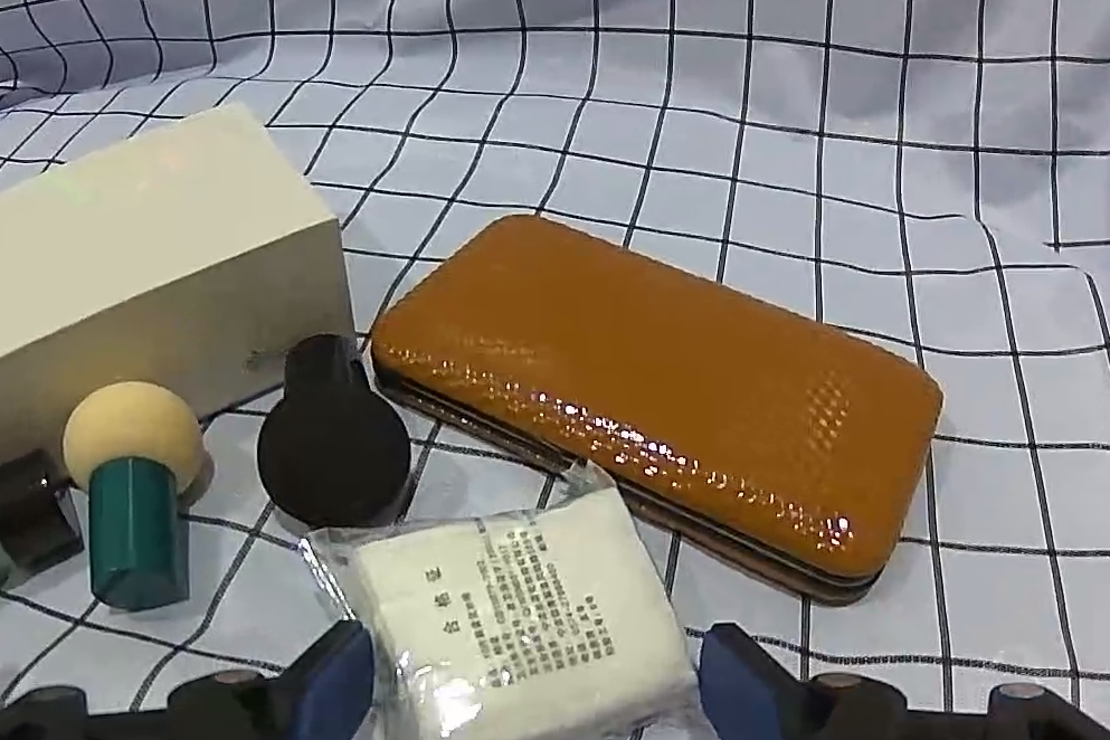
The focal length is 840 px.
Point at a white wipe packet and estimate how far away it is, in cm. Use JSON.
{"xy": [530, 637], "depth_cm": 13.6}
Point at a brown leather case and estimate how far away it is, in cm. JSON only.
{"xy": [759, 430], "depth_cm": 20.2}
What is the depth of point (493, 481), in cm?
21.4
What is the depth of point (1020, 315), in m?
0.251
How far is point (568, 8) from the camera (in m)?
0.339
